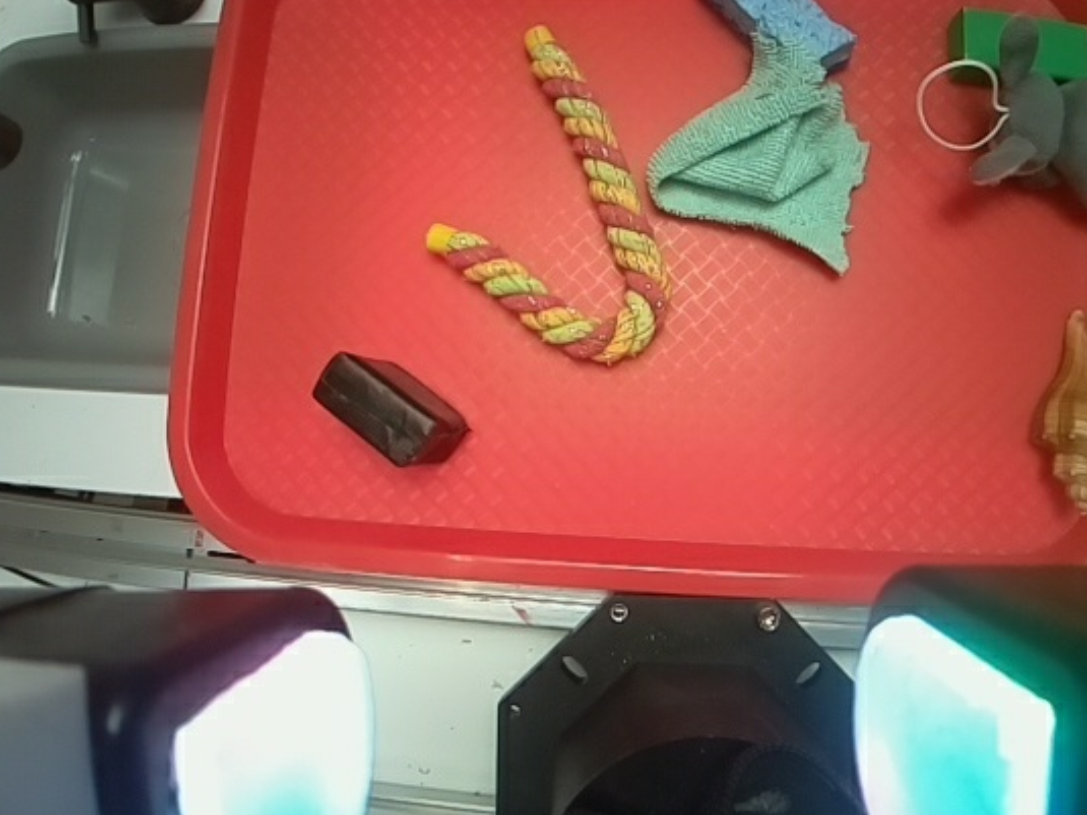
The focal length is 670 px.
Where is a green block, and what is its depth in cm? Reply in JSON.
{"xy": [1065, 51], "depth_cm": 30.2}
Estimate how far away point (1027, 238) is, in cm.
31.9
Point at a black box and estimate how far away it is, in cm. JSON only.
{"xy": [389, 407], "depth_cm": 28.1}
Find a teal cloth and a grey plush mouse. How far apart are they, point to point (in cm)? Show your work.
Teal cloth: pixel (764, 167), depth ≈ 30.9 cm
Grey plush mouse: pixel (1051, 120), depth ≈ 28.6 cm
Offset in the image plane ≈ 12.7 cm
Depth offset = 30.9 - 28.6 = 2.3 cm
Straight-line distance = √(offset in the image plane² + depth offset²) = √(12.7² + 2.3²) = 12.9 cm
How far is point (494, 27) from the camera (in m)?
0.331
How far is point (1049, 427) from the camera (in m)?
0.291
